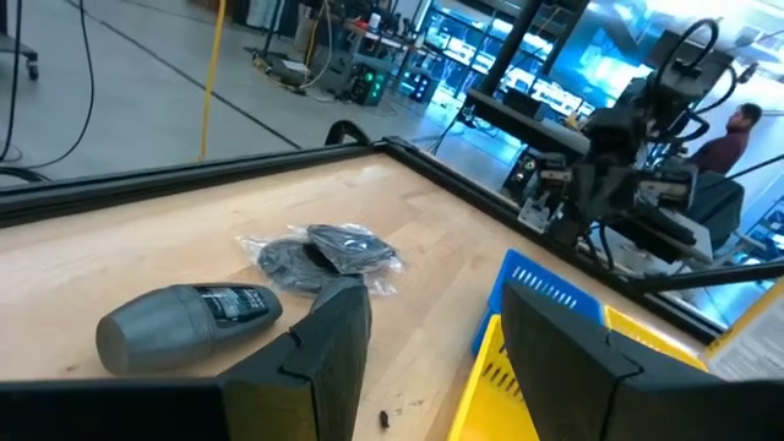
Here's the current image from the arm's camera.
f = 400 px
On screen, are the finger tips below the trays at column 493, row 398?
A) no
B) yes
A)
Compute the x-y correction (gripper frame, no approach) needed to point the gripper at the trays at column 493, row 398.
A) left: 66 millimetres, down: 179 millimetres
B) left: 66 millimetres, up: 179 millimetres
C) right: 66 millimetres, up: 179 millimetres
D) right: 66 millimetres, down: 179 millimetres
D)
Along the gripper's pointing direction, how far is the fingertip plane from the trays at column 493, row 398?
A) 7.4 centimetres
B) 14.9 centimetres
B)
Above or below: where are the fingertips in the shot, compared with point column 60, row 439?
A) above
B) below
A)
